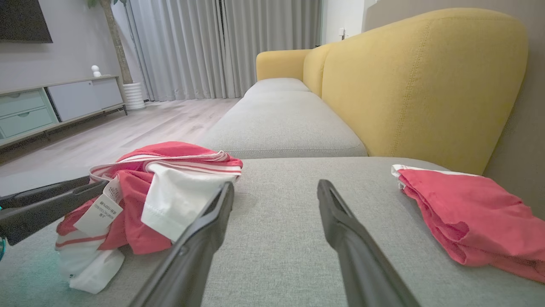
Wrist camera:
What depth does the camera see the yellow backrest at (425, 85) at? approximately 493 mm
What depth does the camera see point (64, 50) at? approximately 2200 mm
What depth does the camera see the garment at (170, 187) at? approximately 230 mm
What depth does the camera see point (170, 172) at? approximately 237 mm
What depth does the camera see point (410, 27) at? approximately 518 mm
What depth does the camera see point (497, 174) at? approximately 573 mm
